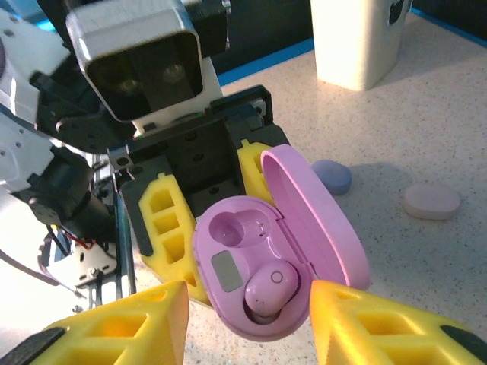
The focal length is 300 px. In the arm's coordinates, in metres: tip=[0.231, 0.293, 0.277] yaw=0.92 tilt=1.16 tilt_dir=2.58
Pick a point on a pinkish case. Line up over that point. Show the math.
Pinkish case: pixel (242, 233)
Where the gripper would land: (256, 309)
Offset right in the image ≈ -0.006 m
Offset up in the image ≈ 0.033 m
Image right, in the arm's axes = (cos(yaw), sin(yaw)) = (cos(0.92), sin(0.92)) = (0.606, 0.796)
Image up, in the arm's axes = (-sin(yaw), cos(yaw)) = (-0.796, 0.606)
Move = offset right × image right + offset up × image up = -0.006 × (0.606, 0.796) + 0.033 × (-0.796, 0.606) = (-0.030, 0.015) m
Goal = tip + move = (0.231, 0.293) + (-0.030, 0.015) = (0.201, 0.308) m
Length of the move = √((-0.030)² + 0.015²) = 0.034 m
Lined up already (within 0.02 m)? 0.034 ≥ 0.02, so no
